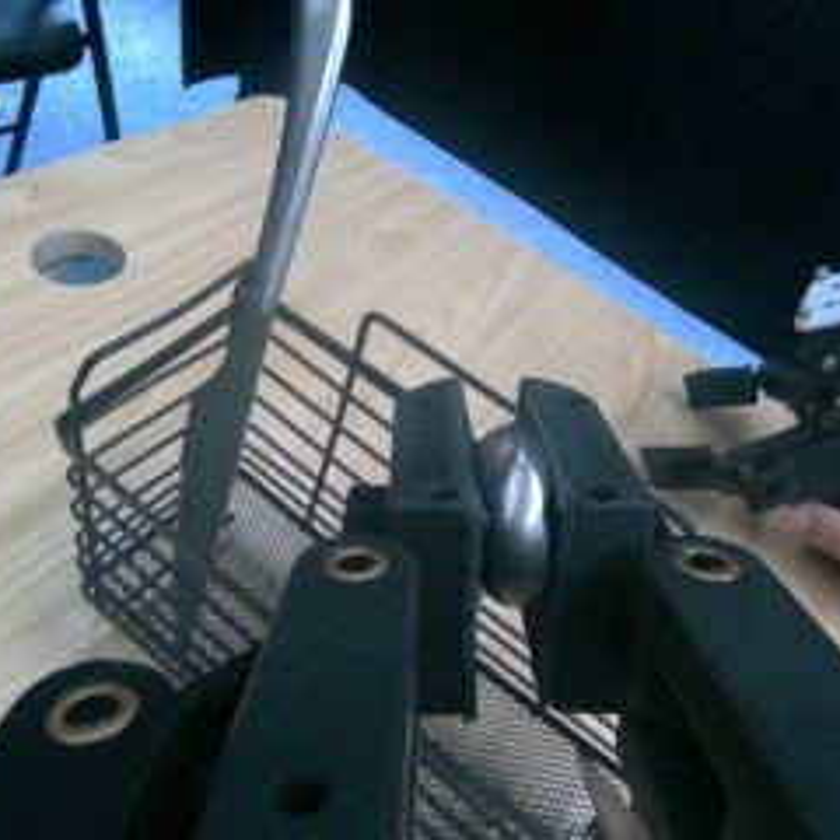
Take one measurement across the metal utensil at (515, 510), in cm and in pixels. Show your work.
Real span: about 2.2 cm
Endpoints: (510, 425), (521, 607)
Span in pixels = sqrt((521 - 510)^2 + (607 - 425)^2) = 182 px
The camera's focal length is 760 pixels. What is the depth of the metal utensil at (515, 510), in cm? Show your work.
Depth = focal length * real span / span in pixels = 760 * 2.2 / 182 = 9.2 cm
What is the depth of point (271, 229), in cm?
23.6
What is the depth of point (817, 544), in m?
0.384
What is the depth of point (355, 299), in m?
0.463
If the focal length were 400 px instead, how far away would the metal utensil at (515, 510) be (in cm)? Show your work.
Depth = focal length * real span / span in pixels = 400 * 2.2 / 182 = 4.8 cm
